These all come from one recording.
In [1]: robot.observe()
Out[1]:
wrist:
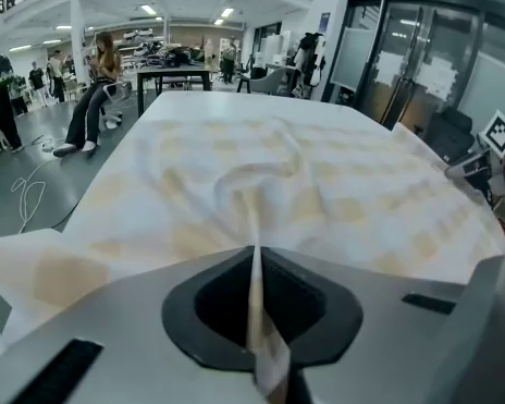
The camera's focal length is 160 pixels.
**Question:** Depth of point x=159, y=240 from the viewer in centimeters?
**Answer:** 13 cm

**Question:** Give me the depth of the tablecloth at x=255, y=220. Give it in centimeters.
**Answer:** 15 cm

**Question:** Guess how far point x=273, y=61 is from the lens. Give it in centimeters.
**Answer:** 330 cm

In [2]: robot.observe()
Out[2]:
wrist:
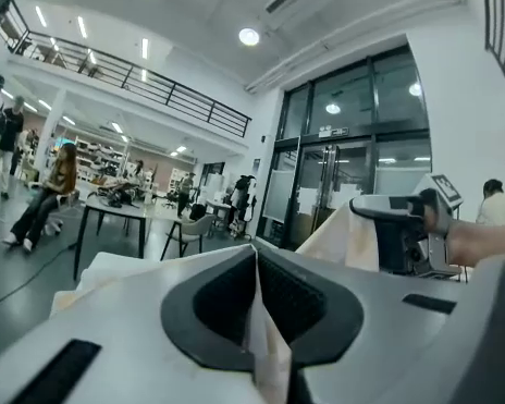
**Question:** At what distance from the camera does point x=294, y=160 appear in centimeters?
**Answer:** 378 cm

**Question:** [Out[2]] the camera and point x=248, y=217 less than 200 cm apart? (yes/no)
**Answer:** no

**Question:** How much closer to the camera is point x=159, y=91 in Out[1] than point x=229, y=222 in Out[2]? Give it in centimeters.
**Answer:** 263 cm

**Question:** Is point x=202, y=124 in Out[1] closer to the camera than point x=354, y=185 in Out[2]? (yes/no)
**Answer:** yes

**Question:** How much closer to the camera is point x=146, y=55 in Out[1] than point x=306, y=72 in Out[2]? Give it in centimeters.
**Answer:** 98 cm

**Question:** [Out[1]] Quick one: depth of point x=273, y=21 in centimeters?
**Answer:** 321 cm

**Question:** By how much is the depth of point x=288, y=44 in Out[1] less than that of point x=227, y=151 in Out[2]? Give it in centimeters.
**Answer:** 218 cm

